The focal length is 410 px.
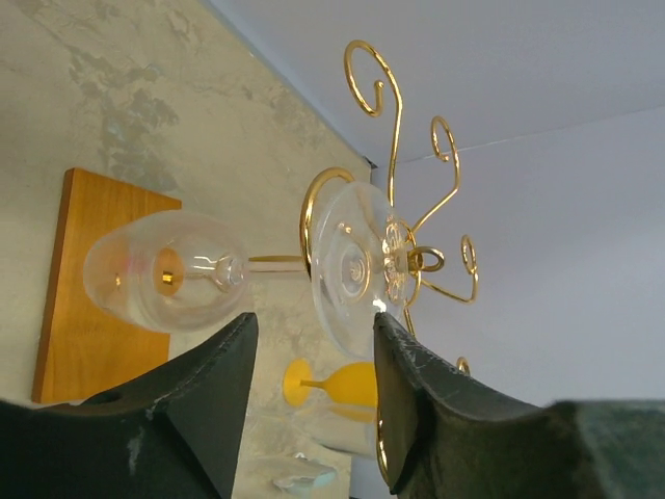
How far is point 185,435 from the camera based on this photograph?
2.90 inches

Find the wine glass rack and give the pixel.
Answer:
(395, 135)

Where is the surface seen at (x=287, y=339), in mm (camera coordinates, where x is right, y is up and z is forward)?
(-80, -137, 644)

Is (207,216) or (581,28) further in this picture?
(581,28)

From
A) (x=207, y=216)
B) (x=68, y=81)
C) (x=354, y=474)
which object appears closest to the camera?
(x=68, y=81)

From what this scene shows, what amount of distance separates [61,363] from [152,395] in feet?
1.162

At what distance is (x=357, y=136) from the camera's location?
0.883 metres

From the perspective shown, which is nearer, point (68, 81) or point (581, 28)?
point (68, 81)

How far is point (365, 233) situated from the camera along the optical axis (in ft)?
0.559

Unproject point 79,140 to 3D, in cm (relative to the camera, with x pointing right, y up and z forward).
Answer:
(-25.8, 11.2, 39.9)

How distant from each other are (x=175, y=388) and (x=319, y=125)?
2.475 ft

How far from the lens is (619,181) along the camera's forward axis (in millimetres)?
722

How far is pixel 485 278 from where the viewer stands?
797mm

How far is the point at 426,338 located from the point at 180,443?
794 mm

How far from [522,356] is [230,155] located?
1.982ft

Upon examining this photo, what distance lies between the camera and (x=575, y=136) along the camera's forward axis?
0.783m

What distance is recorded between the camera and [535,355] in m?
0.715

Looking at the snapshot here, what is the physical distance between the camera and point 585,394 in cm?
66.4
